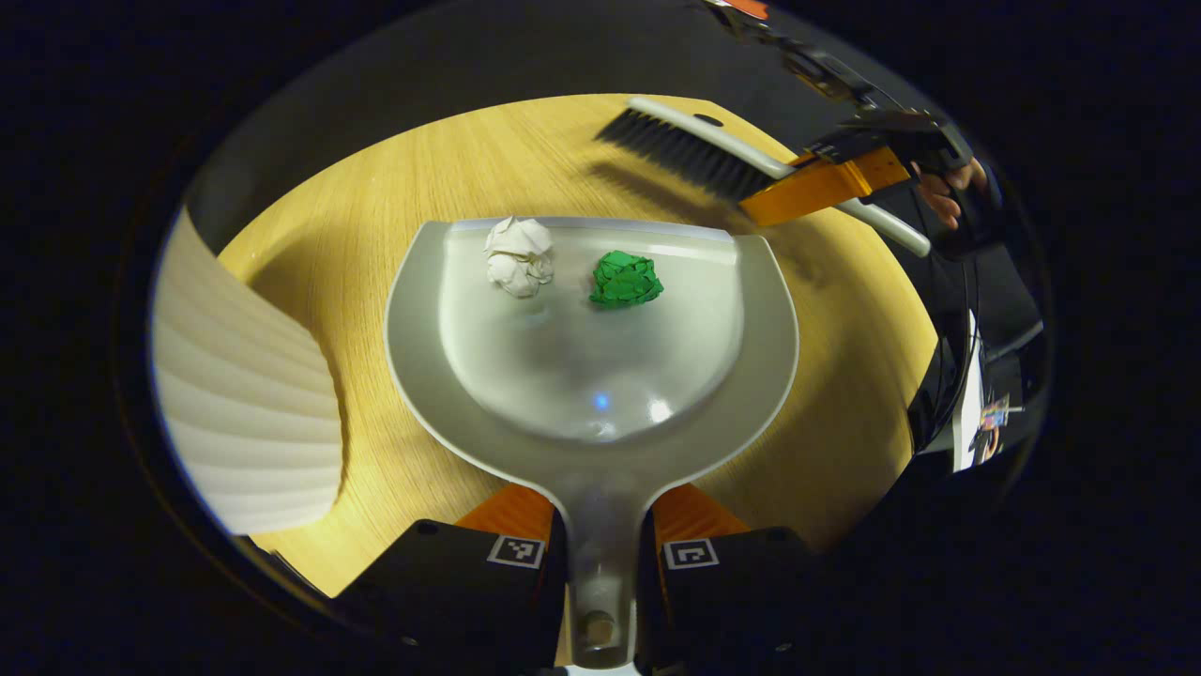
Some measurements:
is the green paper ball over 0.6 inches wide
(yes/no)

yes

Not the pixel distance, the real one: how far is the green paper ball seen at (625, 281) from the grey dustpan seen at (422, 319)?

roughly 4.7 inches

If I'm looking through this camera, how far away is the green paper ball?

roughly 6.6 inches

